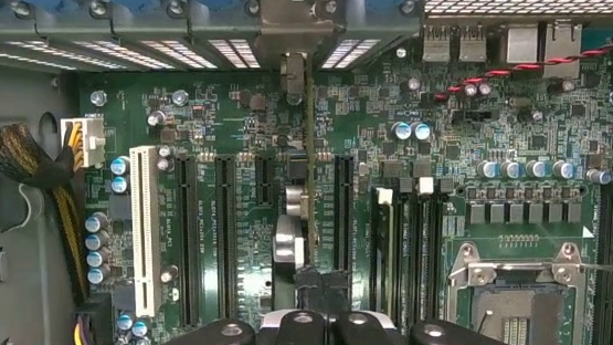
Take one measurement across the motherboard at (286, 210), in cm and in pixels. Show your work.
Actual span ≈ 27.3 cm
Opposite edges: (88, 211), (601, 209)
Span in the image = √((601 − 88)² + (211 − 209)²) = 513 px
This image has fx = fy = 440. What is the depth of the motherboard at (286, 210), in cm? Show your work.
Depth = focal length × actual span / span in the image = 440 × 27.3 / 513 = 23.4 cm
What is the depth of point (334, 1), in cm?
11.3
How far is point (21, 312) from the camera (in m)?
0.18
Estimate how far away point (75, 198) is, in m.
0.21
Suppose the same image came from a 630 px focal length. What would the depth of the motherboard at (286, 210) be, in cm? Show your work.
Depth = focal length × actual span / span in the image = 630 × 27.3 / 513 = 33.5 cm
